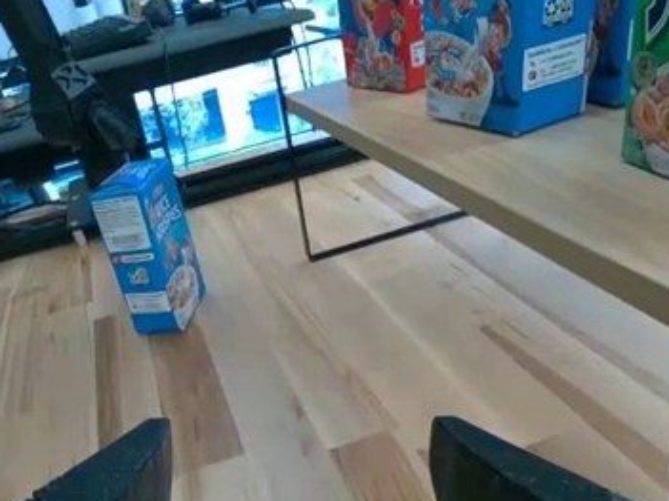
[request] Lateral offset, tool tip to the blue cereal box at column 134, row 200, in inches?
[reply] left by 3.8
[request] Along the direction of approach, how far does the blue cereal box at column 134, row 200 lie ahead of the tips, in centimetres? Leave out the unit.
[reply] 35.5
